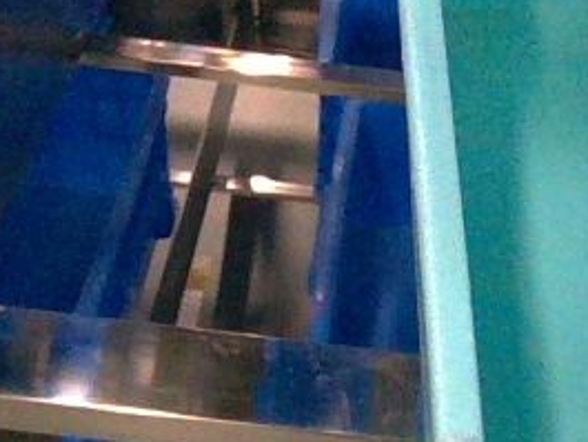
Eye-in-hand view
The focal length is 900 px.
Of point 578,65 and point 566,403, the more distant from the viewpoint is point 578,65.
Between point 105,274 and point 149,260, the object deeper in the scene is point 149,260.
In terms of distance to the camera, between point 167,183 and point 329,240 the larger belongs to point 167,183.
The estimated depth of point 424,21 from the camera is 9.3 cm.
Point 149,260 and point 566,403 are 69.3 cm apart.
The 3D distance between point 105,274 and point 424,21 comes to 61.5 cm.
The distance separating point 578,65 and point 167,183 is roughly 68.4 cm.
